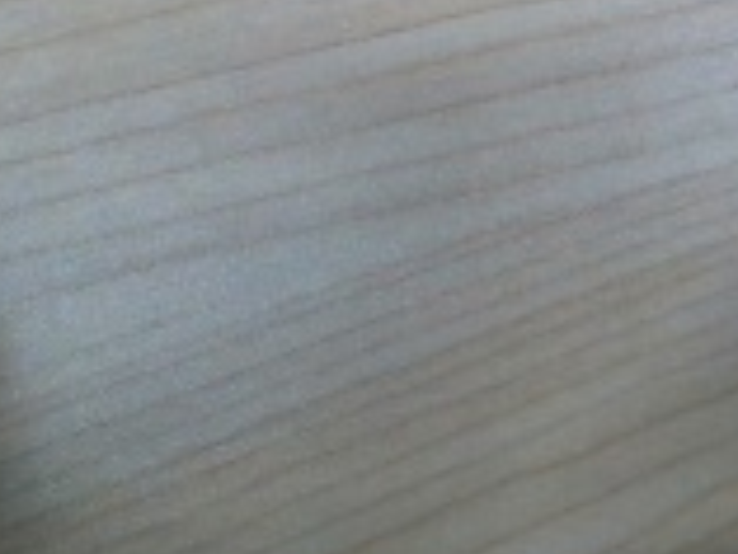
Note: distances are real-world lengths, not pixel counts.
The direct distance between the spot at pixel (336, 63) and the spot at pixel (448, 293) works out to three centimetres.
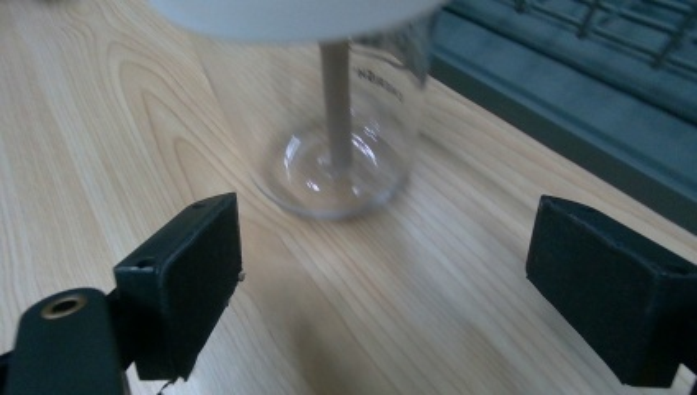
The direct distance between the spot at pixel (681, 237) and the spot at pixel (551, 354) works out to seven centimetres.
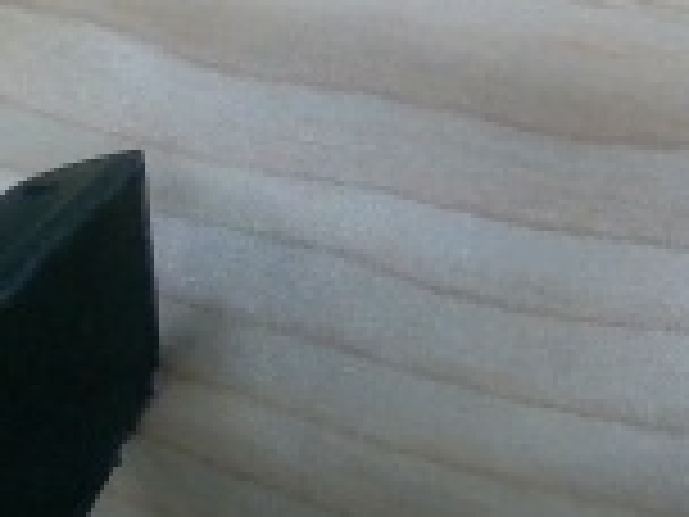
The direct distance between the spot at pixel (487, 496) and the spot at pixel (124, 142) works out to six centimetres.
